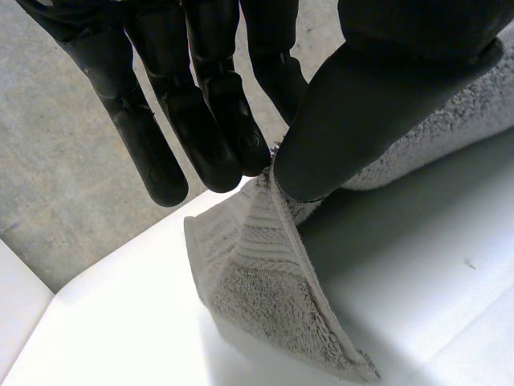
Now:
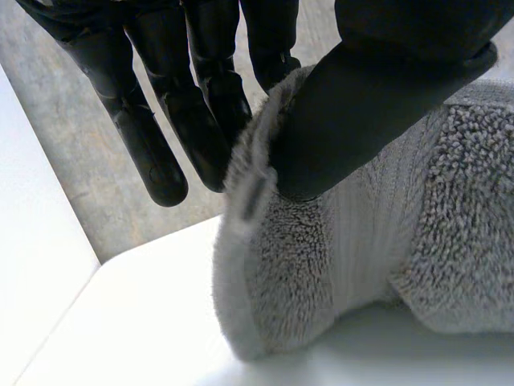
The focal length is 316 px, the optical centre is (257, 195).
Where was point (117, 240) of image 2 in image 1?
[67, 264]
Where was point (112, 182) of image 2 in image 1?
[45, 205]
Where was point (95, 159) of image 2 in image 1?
[17, 185]
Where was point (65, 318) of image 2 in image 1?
[15, 365]
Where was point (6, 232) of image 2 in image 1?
out of view
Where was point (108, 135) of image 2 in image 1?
[26, 156]
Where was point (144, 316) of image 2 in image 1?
[94, 343]
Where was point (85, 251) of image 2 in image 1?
[32, 285]
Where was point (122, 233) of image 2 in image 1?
[71, 256]
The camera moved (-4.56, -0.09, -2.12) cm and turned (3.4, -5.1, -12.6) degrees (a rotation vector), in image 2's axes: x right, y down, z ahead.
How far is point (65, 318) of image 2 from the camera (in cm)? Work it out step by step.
Same point in image 1: (15, 365)
Lens distortion: small
Without the rotation = (15, 365) rotated by (-3.4, 5.1, 12.6) degrees = (20, 325)
Parallax in x = 20 − 65 = -45 px
Pixels from centre = 20 − 257 = -237 px
Depth = (focal length × move right − pixels from centre × move ahead) / parallax = (316 × (-4.56) − (-237) × (-2.12)) / (-45) = (-1440.96 − 502.44) / (-45) = -1943.4 / (-45) = 43.2 cm
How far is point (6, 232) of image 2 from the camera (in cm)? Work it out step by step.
Same point in image 1: out of view, so can't triangulate
Estimated depth ≈ 40.8 cm
